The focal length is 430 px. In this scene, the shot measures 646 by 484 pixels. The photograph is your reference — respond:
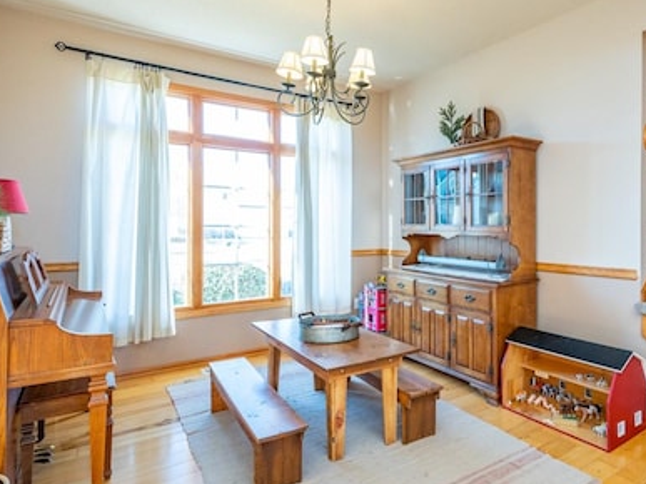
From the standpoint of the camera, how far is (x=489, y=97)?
3.64 meters

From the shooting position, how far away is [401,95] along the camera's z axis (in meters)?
4.83

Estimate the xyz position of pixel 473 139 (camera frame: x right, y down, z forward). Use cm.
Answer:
(131, -89, 356)

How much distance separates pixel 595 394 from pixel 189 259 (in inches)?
139

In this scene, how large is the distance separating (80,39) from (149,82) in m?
0.56

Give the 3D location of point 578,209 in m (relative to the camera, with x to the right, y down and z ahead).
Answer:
(1.86, -0.24, 2.87)

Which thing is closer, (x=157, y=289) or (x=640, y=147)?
(x=640, y=147)

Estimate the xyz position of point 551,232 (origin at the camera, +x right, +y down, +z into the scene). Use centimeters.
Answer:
(176, -7, 307)

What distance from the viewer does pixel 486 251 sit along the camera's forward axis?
376cm

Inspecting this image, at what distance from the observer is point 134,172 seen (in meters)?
3.89

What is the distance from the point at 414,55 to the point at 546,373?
9.81 ft

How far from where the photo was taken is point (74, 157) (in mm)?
3863

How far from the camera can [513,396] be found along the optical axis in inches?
116

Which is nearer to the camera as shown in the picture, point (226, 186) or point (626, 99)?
point (626, 99)

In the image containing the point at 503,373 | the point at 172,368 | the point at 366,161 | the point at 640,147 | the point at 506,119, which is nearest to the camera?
the point at 640,147

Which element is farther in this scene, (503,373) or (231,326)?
(231,326)

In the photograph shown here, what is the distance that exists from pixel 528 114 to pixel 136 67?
10.7ft

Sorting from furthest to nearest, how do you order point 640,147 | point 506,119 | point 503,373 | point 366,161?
point 366,161 > point 506,119 > point 503,373 > point 640,147

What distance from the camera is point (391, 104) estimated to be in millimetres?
4998

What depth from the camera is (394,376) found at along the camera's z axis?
2.50 meters

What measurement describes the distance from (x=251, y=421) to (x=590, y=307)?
231cm

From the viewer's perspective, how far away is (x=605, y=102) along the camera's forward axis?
267 centimetres

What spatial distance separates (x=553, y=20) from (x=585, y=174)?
125 cm
